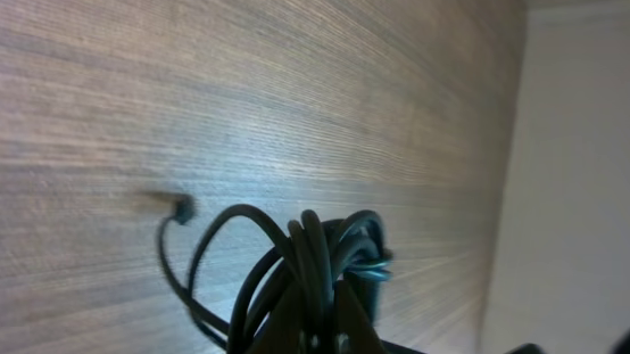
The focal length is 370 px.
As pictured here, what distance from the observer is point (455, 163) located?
1.840 feet

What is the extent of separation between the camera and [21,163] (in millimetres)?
174

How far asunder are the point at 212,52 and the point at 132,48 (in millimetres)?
50

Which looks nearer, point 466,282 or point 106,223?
point 106,223

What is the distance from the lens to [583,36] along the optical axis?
2.335 ft

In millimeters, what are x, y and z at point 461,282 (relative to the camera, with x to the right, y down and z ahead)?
(259, 187, 650)

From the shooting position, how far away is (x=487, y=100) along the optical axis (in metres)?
0.637

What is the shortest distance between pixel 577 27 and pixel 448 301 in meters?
0.601

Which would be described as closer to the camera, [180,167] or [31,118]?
[31,118]

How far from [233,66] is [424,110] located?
29.1cm

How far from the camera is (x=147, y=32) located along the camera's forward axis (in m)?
0.207

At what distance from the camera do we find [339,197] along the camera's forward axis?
0.358 m

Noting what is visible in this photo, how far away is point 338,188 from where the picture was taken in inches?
13.95

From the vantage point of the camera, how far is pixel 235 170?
26.5 centimetres

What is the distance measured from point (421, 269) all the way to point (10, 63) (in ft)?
1.609

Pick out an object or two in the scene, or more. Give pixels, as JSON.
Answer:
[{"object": "tangled cables", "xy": [315, 246]}]

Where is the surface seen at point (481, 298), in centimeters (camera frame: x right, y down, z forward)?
(34.5, 25.1, 75.9)

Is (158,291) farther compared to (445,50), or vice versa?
(445,50)
